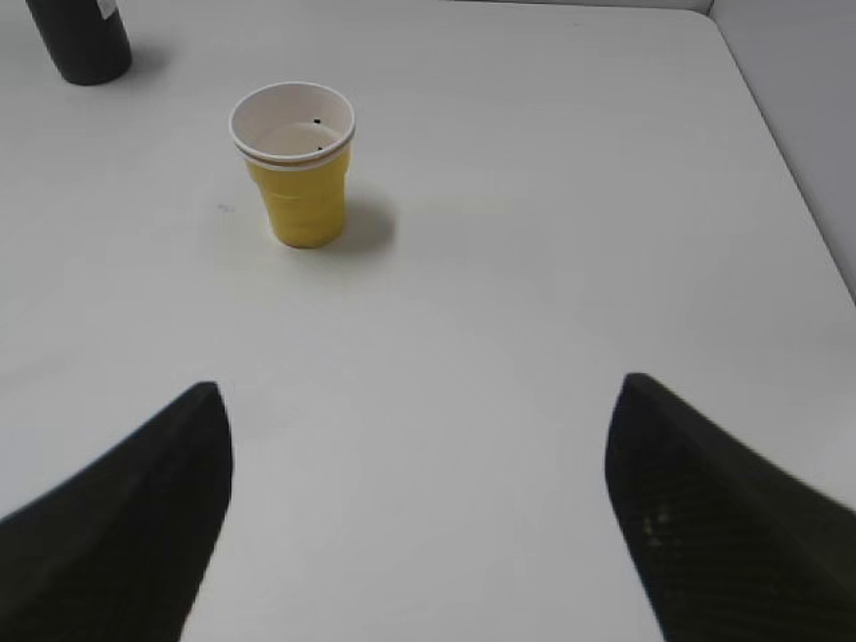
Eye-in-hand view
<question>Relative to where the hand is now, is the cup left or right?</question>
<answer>left</answer>
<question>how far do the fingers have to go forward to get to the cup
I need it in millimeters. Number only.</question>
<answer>315</answer>
